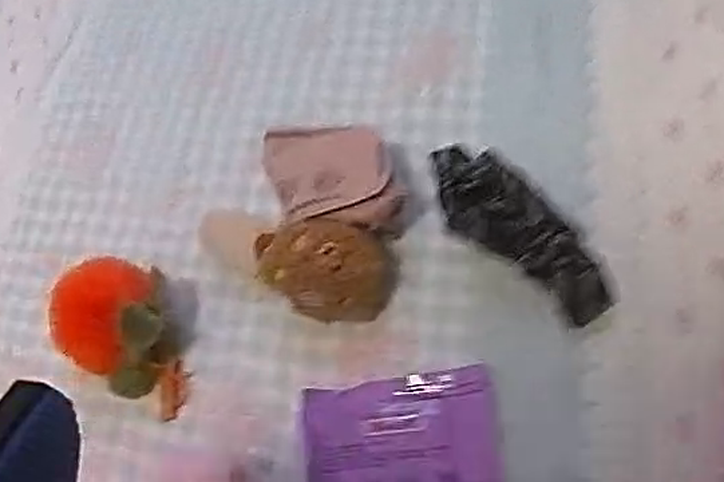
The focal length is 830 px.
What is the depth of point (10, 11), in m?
0.721
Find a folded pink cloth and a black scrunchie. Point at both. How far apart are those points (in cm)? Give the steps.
Folded pink cloth: at (329, 173), depth ≈ 48.5 cm
Black scrunchie: at (517, 234), depth ≈ 44.6 cm
Gap in the image plane ≈ 11.1 cm
Depth gap = 48.5 - 44.6 = 3.9 cm
Straight-line distance = √(gap in the image plane² + depth gap²) = √(11.1² + 3.9²) = 11.8 cm
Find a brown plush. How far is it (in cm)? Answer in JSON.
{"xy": [324, 267], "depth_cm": 45.1}
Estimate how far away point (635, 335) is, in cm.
43.2
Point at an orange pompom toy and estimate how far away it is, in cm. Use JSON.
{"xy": [111, 308], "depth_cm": 44.7}
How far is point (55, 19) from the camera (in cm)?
69.4
